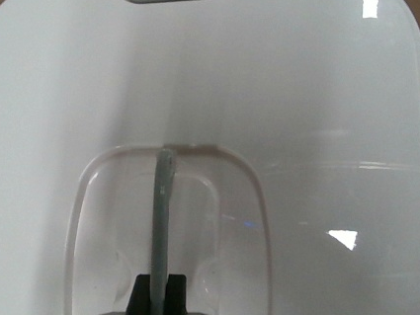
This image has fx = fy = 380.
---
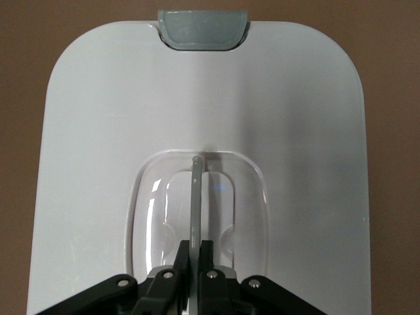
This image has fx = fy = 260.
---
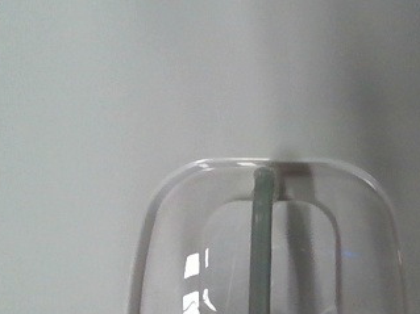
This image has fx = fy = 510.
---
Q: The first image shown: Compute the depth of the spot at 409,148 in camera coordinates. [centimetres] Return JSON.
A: {"answer_cm": 17.3}
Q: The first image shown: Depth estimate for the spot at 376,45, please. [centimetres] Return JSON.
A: {"answer_cm": 17.3}
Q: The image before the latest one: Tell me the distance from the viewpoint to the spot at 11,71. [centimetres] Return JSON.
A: {"answer_cm": 31.4}
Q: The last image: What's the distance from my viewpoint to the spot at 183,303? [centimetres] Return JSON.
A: {"answer_cm": 19.4}
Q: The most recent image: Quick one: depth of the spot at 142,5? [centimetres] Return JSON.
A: {"answer_cm": 21.5}
